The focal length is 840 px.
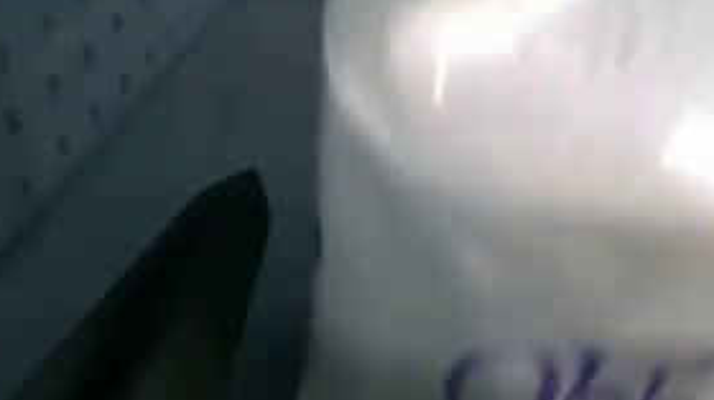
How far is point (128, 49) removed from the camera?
387mm

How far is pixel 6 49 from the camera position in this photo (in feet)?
1.022

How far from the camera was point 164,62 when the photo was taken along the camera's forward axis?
42.2 cm

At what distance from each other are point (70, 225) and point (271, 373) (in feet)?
0.349

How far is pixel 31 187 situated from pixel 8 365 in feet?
0.248

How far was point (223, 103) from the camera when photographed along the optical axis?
403 mm

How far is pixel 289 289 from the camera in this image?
1.012 feet

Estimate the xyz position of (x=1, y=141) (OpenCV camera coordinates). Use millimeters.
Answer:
(-118, -19, 316)

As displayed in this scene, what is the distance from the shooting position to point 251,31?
18.21 inches

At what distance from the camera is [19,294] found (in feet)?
1.013

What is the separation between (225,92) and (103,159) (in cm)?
6.7

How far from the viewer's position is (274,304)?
0.993 ft

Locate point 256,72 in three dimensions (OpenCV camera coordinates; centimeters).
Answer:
(-4.6, -6.1, 42.7)

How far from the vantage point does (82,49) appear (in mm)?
356

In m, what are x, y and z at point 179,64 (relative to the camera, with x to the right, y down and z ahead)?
(-0.082, -0.064, 0.430)
